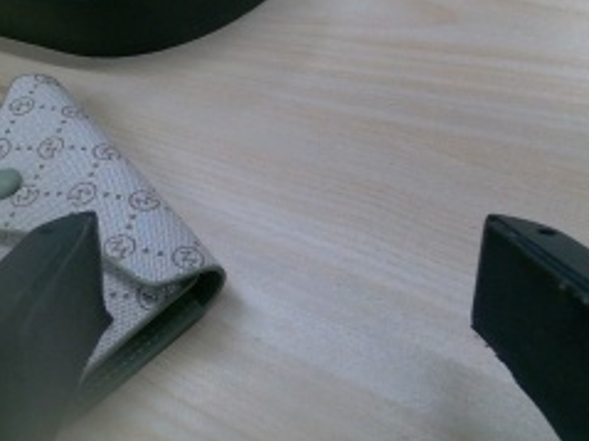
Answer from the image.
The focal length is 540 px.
Find the distance between the grey patterned key pouch located at [72, 171] and the camera. Report lengths in inches. No need to be exact. 6
Seen from the camera, which is farther off, point [506, 351] or point [469, 109]? point [469, 109]
Depth check: which is nearer the camera, point [267, 429] or point [311, 16]? point [267, 429]
From the camera, how far is point [395, 227] in inches? No need to be exact. 6
which is nearer, point [412, 77] or point [496, 279] point [496, 279]
How far apart, point to point, are the grey patterned key pouch located at [72, 171] and point [395, 227] in inches? No need to be exact. 4
What is the true 3D distance from point [496, 279] to point [311, 16] in inches? No need to be exact. 6
